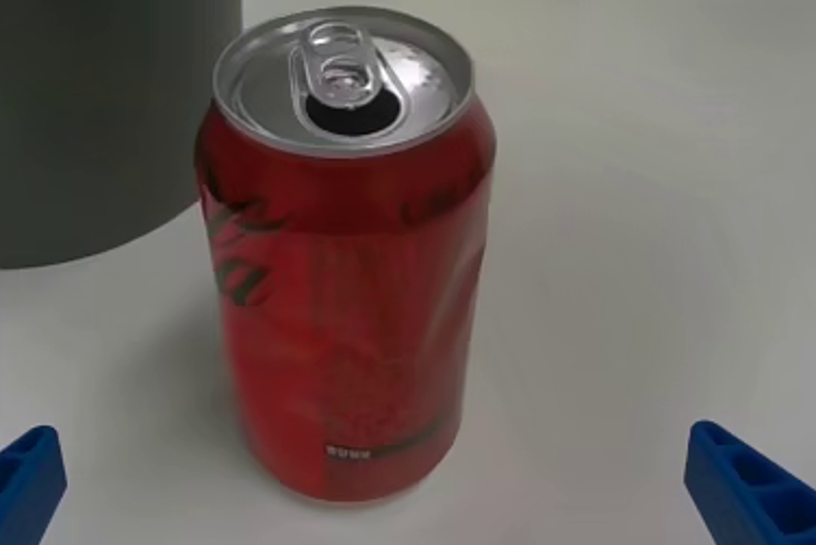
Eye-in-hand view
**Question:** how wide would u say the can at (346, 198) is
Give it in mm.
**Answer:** Just about 61 mm.

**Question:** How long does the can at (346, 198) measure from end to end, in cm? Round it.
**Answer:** I'd guess 13 cm.

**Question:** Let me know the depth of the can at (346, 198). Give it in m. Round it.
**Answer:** 0.16 m, roughly.

